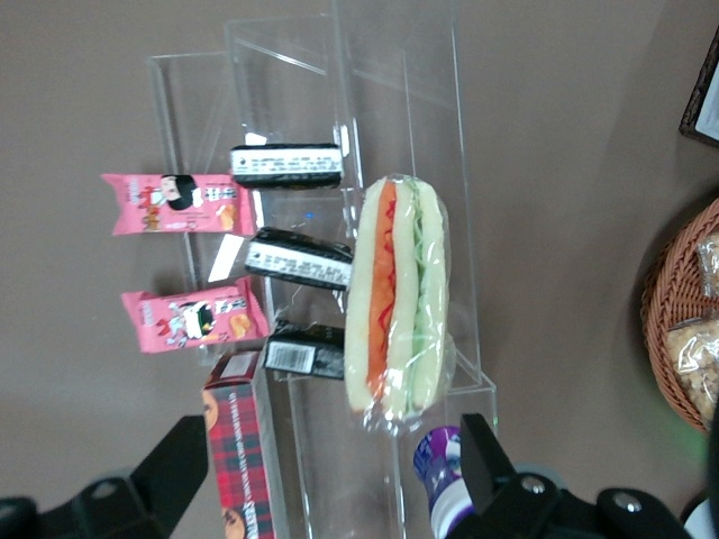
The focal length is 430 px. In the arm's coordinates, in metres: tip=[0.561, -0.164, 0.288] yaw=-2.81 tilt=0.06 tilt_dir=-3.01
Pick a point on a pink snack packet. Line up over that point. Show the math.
Pink snack packet: at (171, 202)
Going straight down, the gripper lands at: (338, 349)
Offset right in the picture ~ -0.140 m
Offset up in the picture ~ 0.083 m
Picture right, in the arm's axes = (cos(yaw), sin(yaw)) = (cos(-2.81), sin(-2.81)) = (-0.946, -0.326)
Picture up, in the arm's axes = (-sin(yaw), cos(yaw)) = (0.326, -0.946)
Move = offset right * picture right + offset up * picture up = -0.140 * (-0.946, -0.326) + 0.083 * (0.326, -0.946) = (0.159, -0.033) m
Goal = tip + move = (0.561, -0.164) + (0.159, -0.033) = (0.720, -0.197) m
Length of the move = sqrt(0.159**2 + (-0.033)**2) = 0.162 m
Lined up before moving (within 0.02 m)? 0.162 >= 0.02, so no
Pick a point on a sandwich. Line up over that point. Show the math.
Sandwich: at (396, 330)
Going straight down, the gripper lands at: (338, 349)
Offset right in the picture ~ 0.030 m
Offset up in the picture ~ 0.012 m
Picture right, in the arm's axes = (cos(yaw), sin(yaw)) = (cos(-2.81), sin(-2.81)) = (-0.946, -0.326)
Picture up, in the arm's axes = (-sin(yaw), cos(yaw)) = (0.326, -0.946)
Move = offset right * picture right + offset up * picture up = 0.030 * (-0.946, -0.326) + 0.012 * (0.326, -0.946) = (-0.024, -0.021) m
Goal = tip + move = (0.561, -0.164) + (-0.024, -0.021) = (0.537, -0.185) m
Length of the move = sqrt((-0.024)**2 + (-0.021)**2) = 0.032 m
Lined up before moving (within 0.02 m)? 0.032 >= 0.02, so no
